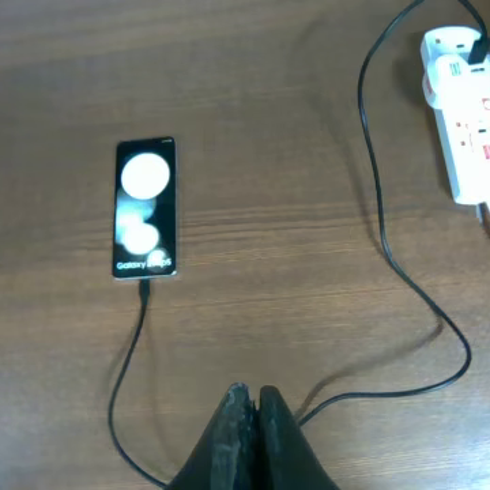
[request] What gripper opening do I need for the phone? Answer in metres. Round it.
[reply] Around 0.07 meters, I'd say.
